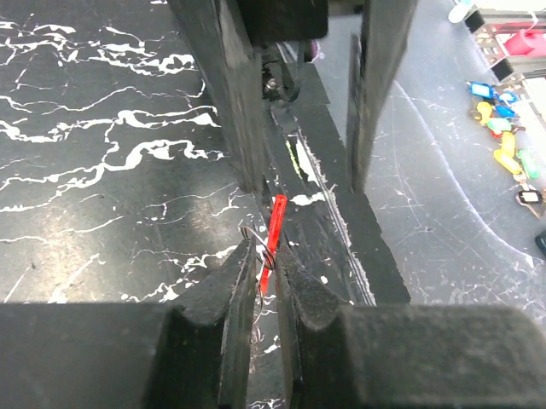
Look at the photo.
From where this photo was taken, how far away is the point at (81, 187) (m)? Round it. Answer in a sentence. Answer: I'd say 0.30 meters.
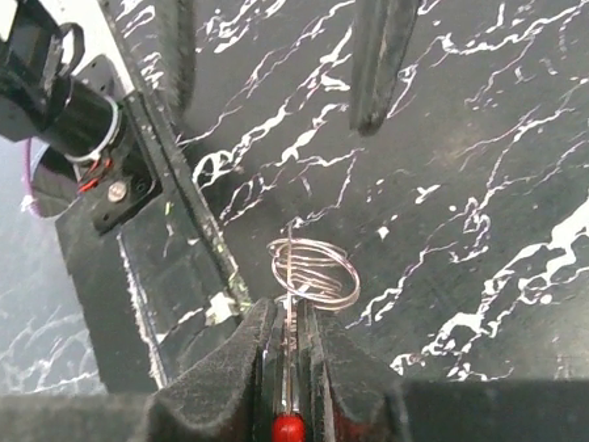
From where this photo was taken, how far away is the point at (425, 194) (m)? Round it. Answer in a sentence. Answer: I'd say 0.31 meters.
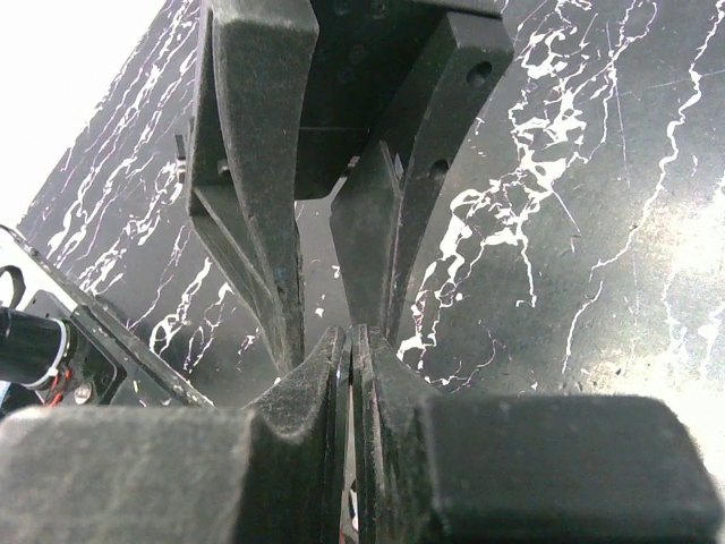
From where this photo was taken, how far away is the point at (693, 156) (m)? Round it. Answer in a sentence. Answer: I'd say 0.24 meters.
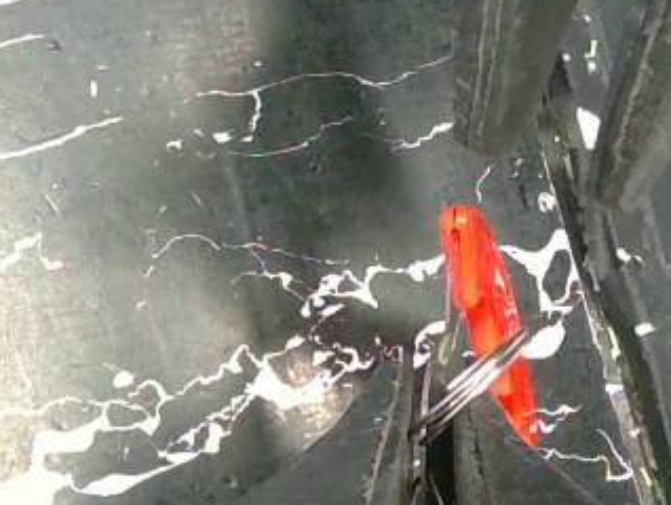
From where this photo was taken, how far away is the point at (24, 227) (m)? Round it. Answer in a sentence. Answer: I'd say 0.23 meters.
